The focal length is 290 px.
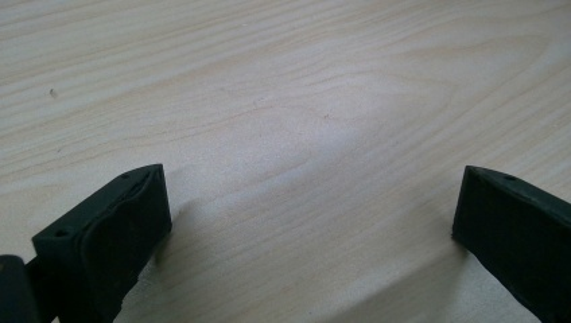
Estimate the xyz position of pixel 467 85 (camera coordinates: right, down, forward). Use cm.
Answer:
(7.7, -3.2, 12.3)

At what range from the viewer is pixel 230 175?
0.346ft

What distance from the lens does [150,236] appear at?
7.7cm

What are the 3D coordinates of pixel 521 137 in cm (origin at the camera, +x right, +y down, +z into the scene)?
(9.1, -0.9, 11.1)

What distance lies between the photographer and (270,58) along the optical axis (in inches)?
5.12

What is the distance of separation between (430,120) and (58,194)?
0.462 ft

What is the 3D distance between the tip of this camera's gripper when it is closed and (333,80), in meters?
0.045

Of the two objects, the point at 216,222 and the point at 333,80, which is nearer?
the point at 216,222

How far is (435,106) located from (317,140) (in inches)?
2.01

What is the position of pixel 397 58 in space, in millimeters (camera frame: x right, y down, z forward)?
(50, -46, 129)

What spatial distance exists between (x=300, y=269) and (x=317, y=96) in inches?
2.68

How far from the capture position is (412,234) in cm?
9.6

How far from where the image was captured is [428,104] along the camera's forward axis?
0.388 ft

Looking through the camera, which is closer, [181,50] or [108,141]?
[108,141]

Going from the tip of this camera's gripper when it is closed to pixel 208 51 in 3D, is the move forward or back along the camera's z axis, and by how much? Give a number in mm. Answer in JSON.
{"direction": "forward", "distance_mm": 18}

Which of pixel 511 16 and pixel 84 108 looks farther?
pixel 511 16

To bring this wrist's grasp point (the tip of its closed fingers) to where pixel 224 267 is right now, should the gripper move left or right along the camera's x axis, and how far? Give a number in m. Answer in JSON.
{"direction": "left", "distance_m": 0.029}

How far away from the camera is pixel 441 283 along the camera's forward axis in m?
0.089

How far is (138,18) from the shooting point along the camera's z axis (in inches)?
5.60

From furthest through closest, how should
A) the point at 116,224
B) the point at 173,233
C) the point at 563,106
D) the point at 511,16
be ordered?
the point at 511,16 > the point at 563,106 > the point at 173,233 > the point at 116,224

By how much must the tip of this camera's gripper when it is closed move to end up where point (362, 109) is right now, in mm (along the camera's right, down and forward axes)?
(22, -28, 4)

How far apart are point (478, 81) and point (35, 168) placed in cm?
17.9

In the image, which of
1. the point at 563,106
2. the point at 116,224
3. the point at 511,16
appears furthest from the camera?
the point at 511,16

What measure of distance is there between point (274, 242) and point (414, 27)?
120 mm

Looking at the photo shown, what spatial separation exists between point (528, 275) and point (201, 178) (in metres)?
0.094

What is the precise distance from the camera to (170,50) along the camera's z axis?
0.435ft

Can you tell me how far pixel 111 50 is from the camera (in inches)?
5.22
